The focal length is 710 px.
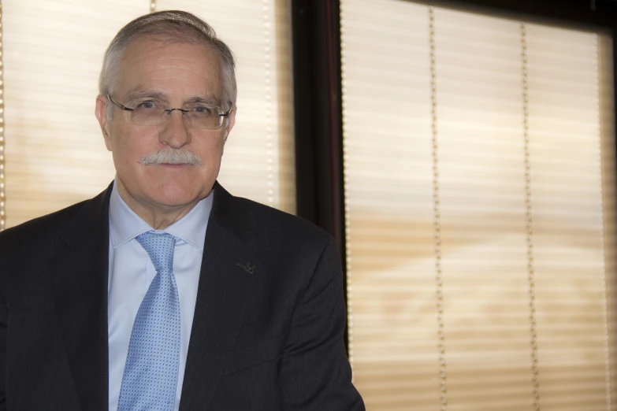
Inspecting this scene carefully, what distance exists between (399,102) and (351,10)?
443 millimetres

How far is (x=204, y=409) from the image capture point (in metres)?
1.42

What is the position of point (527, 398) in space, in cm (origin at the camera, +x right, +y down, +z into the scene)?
(104, 92, 341)

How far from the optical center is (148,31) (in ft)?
5.22

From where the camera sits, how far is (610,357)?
367cm

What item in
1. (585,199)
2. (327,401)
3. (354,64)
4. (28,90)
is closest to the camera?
(327,401)

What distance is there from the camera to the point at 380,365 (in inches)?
119

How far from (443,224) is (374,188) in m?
0.41

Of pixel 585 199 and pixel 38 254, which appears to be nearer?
pixel 38 254

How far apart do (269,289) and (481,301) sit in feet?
6.44

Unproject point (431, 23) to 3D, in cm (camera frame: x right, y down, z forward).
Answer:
(55, -82, 321)

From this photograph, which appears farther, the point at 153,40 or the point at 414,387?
the point at 414,387

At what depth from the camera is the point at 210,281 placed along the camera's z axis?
1.52 m

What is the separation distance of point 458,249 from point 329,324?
5.94 ft

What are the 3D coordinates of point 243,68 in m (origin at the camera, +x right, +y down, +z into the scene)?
(-0.25, -0.54, 2.79)

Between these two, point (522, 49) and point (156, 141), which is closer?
point (156, 141)

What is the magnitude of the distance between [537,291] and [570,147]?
2.48ft

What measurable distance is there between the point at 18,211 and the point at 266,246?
1.13 metres

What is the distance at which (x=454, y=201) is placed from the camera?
3248 mm

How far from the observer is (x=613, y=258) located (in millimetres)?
3705

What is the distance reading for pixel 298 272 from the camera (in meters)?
1.57

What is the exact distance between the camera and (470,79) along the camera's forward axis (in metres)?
3.31

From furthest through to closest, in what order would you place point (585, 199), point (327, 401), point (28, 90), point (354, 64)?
point (585, 199) > point (354, 64) > point (28, 90) > point (327, 401)
